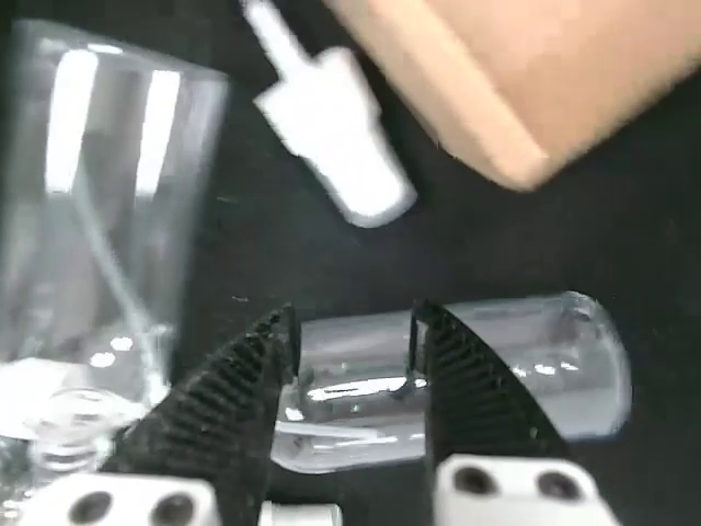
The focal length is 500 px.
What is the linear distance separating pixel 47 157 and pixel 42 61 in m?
0.024

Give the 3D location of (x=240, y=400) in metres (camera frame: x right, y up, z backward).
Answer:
(-0.021, -0.028, -0.098)

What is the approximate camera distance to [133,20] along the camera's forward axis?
0.123 m

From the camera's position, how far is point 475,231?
5.74 inches

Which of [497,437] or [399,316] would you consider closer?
[497,437]

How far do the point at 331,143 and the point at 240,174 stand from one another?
0.091 ft

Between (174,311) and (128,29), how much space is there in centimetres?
7.8

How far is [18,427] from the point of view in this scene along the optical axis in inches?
6.27

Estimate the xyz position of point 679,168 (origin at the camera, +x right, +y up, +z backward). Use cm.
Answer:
(9.6, 2.6, -14.2)

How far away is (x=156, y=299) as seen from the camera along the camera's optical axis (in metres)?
0.149

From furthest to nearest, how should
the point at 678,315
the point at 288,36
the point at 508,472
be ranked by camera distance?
the point at 678,315 → the point at 288,36 → the point at 508,472

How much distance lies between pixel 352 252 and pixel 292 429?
0.056m

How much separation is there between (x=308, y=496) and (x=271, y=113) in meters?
0.132

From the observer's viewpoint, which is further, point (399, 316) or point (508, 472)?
point (399, 316)

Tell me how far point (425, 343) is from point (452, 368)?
0.013 m

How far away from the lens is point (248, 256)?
0.145 meters

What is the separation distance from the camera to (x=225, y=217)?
14.1cm

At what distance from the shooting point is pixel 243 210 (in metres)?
0.140

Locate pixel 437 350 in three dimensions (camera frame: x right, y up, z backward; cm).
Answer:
(2.1, -2.1, -11.2)

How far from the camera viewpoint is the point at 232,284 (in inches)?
5.80

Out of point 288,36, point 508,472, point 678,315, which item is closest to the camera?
point 508,472

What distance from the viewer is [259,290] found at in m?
0.148

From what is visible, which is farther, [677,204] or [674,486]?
[674,486]
